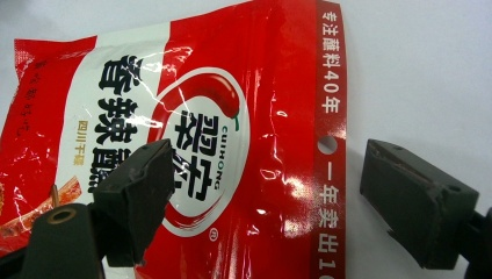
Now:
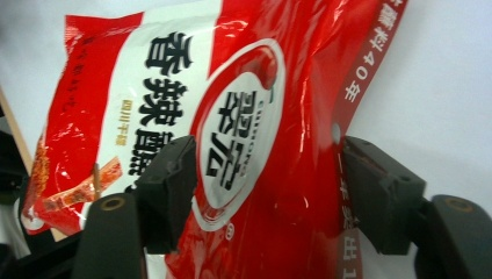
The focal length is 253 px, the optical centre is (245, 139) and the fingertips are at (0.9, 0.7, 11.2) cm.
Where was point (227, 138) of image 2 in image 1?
[187, 154]
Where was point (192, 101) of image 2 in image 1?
[144, 117]
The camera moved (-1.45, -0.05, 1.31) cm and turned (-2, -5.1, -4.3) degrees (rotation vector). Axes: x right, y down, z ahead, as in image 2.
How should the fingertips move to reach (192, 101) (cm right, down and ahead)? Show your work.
Match in image 1: (144, 117)
Lens distortion: small
Corrected for the turn = (144, 117) rotated by (2, 5.1, 4.3) degrees = (171, 102)
Shift in x = 171 − 192 = -21 px
Pixels from centre = 171 − 245 = -74 px
Depth = (focal length × move right − pixels from centre × move ahead) ÷ shift = (253 × (-1.45) − (-74) × 1.31) ÷ (-21) = (-366.85 − (-96.94)) ÷ (-21) = -269.91 ÷ (-21) = 12.9 cm
Right of the camera = (x − centre x) × depth ÷ focal length = (192 − 245) × 12.9 ÷ 253 = -2.7 cm
Down from the camera = (y − centre y) × depth ÷ focal length = (101 − 139) × 12.9 ÷ 253 = -1.9 cm
Offset = (right, down, depth) − fingertips = (-2.7, -1.9, 12.9) − (0.9, 0.7, 11.2) = (-3.6, -2.6, 1.7) cm
If I closed now, would that point be between the fingertips? no
